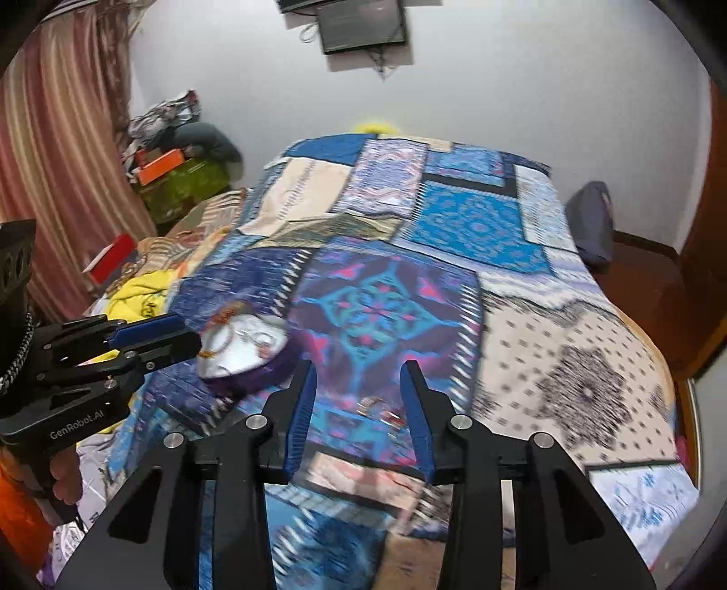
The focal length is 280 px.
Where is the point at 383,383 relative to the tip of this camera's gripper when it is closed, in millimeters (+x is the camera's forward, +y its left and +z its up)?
(107, -24, -36)

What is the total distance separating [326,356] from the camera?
0.26 metres

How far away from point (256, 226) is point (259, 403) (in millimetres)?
398

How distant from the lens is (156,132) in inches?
43.60

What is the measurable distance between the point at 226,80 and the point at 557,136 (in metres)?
1.82

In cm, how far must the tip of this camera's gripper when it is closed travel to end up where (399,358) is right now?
11.9

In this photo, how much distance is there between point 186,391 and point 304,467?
0.15 meters

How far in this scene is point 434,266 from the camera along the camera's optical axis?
329 millimetres

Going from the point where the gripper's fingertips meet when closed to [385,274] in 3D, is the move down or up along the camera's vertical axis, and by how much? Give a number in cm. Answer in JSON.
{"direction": "up", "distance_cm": 6.4}

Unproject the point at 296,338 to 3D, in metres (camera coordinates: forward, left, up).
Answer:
(0.268, 0.057, -0.037)

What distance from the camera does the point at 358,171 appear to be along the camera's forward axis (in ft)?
2.09

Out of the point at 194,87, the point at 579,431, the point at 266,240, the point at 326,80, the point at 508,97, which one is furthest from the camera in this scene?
the point at 194,87

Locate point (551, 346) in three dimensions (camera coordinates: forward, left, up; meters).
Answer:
(0.215, -0.185, -0.044)

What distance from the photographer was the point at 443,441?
69 mm

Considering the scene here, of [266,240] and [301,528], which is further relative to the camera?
[266,240]

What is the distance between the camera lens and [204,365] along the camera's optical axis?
23.2 centimetres

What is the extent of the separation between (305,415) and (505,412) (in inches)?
7.26

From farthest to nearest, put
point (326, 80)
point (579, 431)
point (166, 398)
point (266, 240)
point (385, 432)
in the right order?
point (326, 80), point (266, 240), point (166, 398), point (385, 432), point (579, 431)

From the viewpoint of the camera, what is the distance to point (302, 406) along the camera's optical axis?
0.09 meters

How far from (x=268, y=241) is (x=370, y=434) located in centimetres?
32.7

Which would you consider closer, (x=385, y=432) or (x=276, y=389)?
(x=385, y=432)

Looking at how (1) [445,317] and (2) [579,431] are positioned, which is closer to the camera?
(2) [579,431]

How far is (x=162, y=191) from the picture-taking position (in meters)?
1.27

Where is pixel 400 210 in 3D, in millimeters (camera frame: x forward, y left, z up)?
(537, -93, 179)

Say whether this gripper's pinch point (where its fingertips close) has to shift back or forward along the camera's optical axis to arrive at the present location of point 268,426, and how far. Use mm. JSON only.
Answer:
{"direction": "back", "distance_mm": 56}

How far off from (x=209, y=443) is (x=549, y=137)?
61.70 inches

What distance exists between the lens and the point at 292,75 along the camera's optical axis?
109.0cm
